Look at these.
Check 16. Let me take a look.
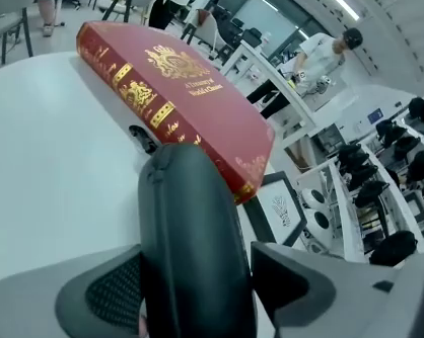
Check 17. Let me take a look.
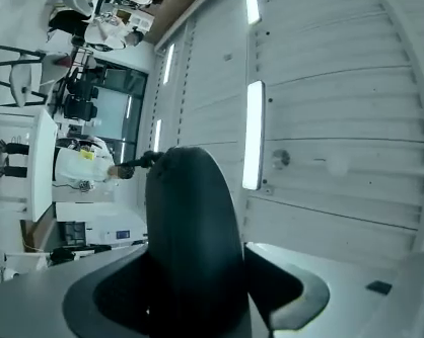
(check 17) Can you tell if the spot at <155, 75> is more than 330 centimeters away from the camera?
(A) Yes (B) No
(A)
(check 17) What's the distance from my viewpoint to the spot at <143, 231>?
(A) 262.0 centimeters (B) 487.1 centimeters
(B)
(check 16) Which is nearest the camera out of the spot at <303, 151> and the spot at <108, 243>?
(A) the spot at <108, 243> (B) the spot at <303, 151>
(A)
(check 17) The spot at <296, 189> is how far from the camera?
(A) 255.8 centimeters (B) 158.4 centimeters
(B)
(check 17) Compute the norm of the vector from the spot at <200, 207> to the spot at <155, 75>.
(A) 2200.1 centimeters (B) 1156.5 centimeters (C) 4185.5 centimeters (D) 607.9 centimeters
(D)
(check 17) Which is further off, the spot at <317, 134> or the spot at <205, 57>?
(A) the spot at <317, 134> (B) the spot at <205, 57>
(B)
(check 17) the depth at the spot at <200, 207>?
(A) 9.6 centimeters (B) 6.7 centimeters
(A)
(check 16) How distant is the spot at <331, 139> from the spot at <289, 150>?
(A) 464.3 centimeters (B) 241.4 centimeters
(B)
